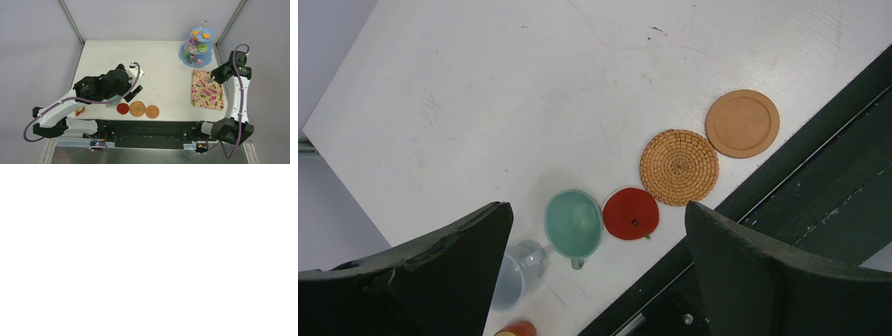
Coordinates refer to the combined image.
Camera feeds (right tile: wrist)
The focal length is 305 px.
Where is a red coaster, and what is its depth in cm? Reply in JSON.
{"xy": [630, 214], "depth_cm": 45.0}
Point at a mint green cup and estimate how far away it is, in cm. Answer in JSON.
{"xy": [573, 224], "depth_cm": 46.7}
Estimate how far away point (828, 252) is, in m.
0.38
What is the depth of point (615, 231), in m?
0.46
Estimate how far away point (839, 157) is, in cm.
37.6
